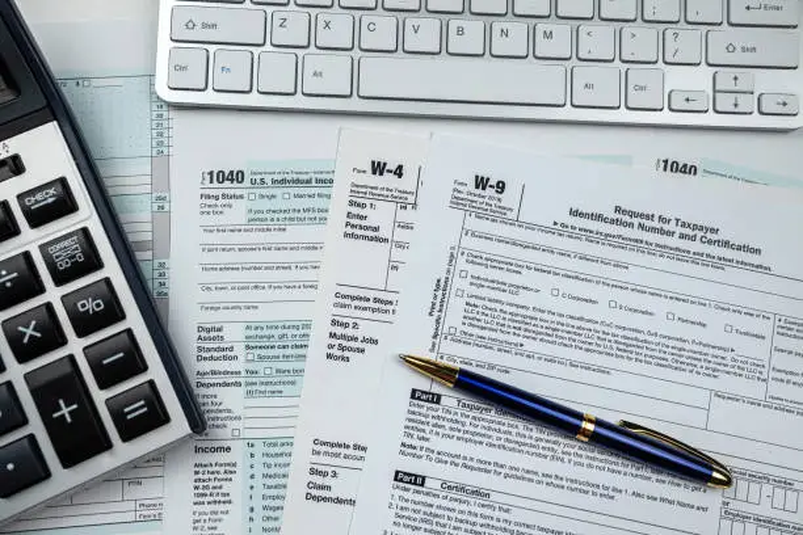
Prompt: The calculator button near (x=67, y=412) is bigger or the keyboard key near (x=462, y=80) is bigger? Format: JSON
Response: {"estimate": "keyboard key"}

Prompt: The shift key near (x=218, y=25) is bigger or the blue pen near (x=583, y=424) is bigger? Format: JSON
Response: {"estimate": "blue pen"}

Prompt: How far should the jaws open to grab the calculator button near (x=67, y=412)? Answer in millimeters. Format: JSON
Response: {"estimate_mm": 20}

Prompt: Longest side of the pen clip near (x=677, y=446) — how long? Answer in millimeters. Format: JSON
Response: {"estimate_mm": 51}

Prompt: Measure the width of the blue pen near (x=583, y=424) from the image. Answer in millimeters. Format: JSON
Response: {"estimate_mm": 11}

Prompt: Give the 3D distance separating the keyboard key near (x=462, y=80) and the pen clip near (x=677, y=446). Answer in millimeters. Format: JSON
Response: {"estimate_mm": 173}

